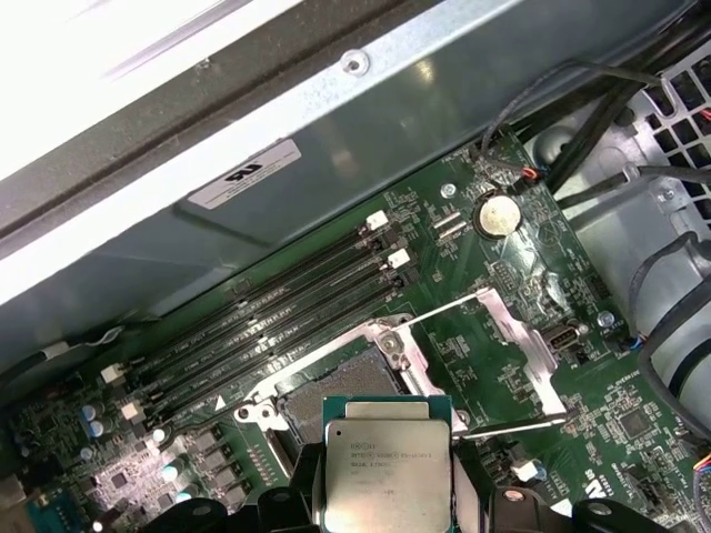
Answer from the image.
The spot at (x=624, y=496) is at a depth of 0.216m.
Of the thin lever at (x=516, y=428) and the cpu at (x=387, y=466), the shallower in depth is the cpu.
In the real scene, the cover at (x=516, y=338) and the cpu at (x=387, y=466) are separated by 0.090m, point to point.
